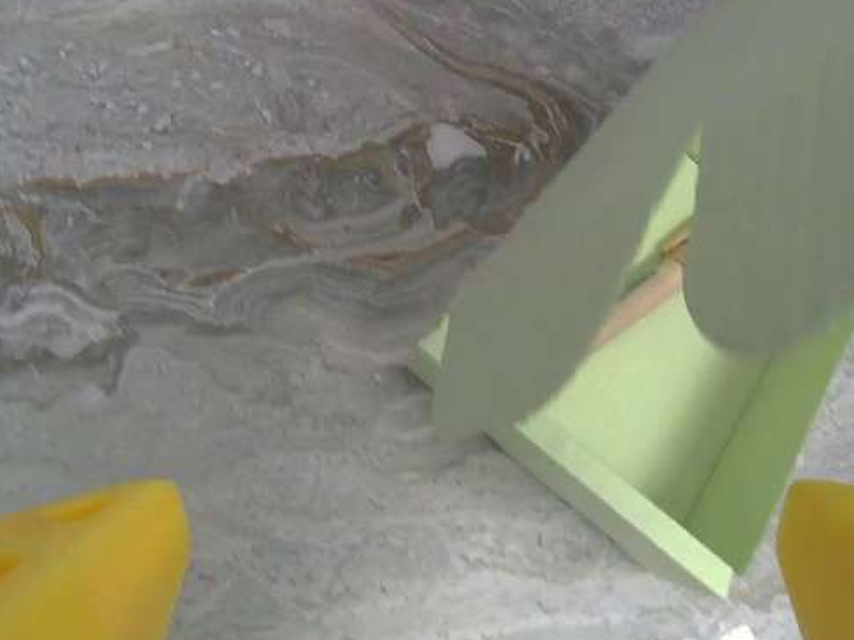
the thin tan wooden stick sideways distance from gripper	0.07 meters to the right
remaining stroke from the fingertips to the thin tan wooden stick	0.15 meters
